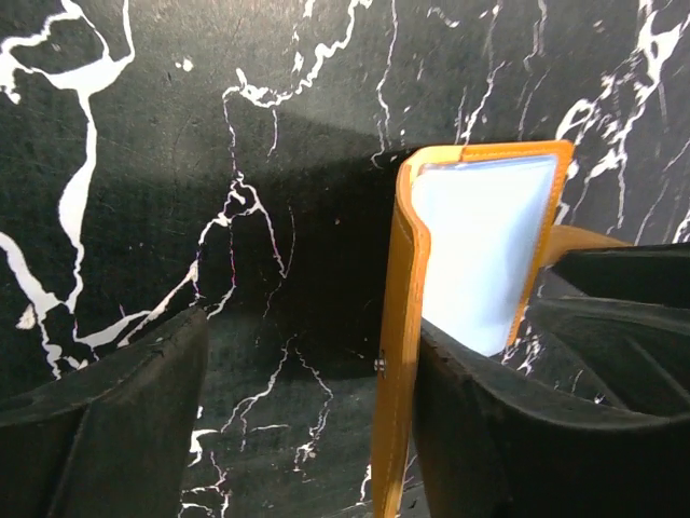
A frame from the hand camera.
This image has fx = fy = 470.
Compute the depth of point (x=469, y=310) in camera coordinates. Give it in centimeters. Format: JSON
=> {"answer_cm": 20.4}
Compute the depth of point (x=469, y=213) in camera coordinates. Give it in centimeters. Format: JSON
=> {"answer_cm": 18.1}
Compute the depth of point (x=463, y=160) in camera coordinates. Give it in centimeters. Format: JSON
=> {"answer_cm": 17.0}
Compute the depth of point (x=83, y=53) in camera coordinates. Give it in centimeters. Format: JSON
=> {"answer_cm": 10.6}
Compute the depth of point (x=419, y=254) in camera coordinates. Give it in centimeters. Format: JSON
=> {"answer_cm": 10.9}
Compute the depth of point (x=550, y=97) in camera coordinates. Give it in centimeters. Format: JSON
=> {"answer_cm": 19.1}
